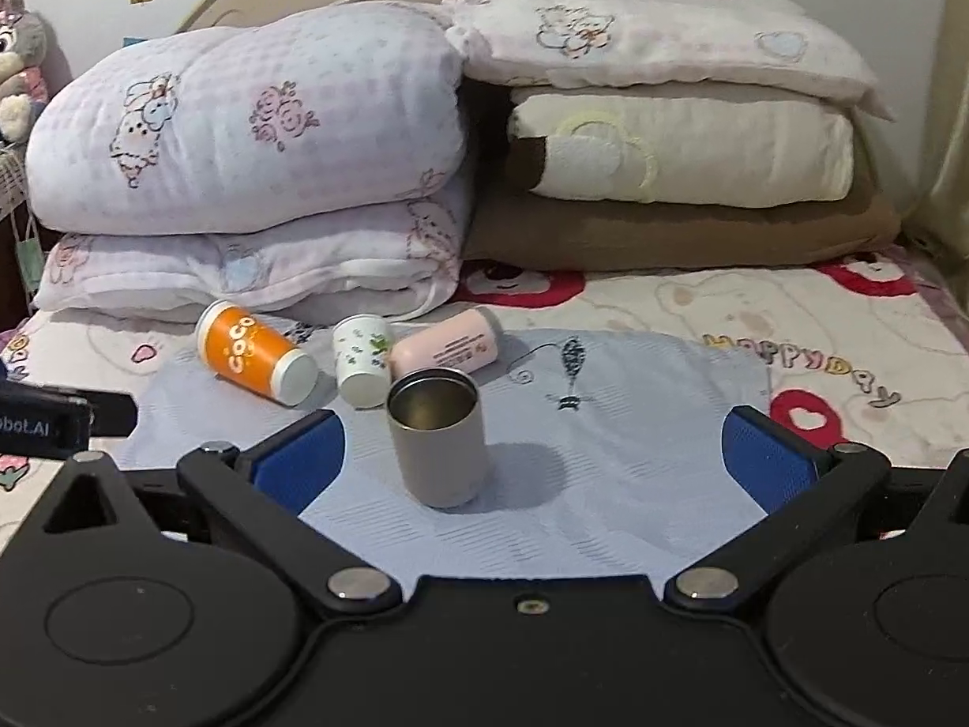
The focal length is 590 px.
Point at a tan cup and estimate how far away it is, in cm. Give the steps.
Position in the image: (436, 408)
Opposite edges: (393, 445), (484, 431)
Size in pixels = sqrt((484 - 393)^2 + (445 - 431)^2) = 92 px
Actual size: about 7.3 cm
Distance = focal length * actual size / size in pixels = 590 * 7.3 / 92 = 46.8 cm
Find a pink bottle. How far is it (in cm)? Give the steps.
Position in the image: (467, 340)
Opposite edges: (393, 374), (498, 328)
Size in pixels = sqrt((498 - 393)^2 + (374 - 328)^2) = 115 px
Actual size: about 12.0 cm
Distance = focal length * actual size / size in pixels = 590 * 12.0 / 115 = 61.6 cm
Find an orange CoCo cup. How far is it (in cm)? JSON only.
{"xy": [243, 351], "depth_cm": 56.3}
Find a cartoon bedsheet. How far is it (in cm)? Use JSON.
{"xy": [853, 344], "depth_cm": 68.4}
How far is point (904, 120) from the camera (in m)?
1.183
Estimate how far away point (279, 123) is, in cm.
59.5
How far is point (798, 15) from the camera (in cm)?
79.0
